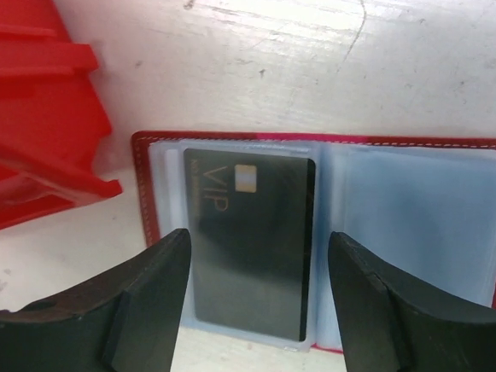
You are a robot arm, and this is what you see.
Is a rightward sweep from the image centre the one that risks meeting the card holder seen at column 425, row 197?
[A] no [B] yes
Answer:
[B]
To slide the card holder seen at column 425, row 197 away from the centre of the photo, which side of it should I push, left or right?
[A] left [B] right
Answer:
[A]
